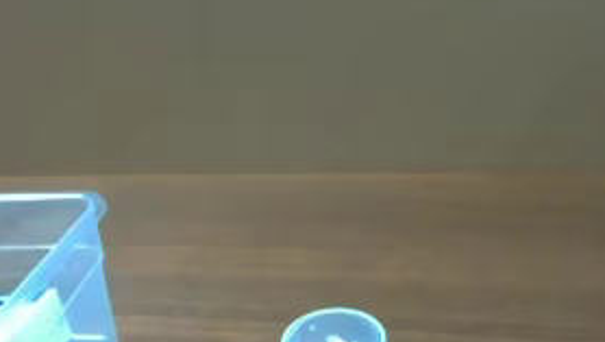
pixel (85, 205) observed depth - 0.389m
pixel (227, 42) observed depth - 0.601m
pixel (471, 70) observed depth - 0.566m
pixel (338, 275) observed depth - 0.476m
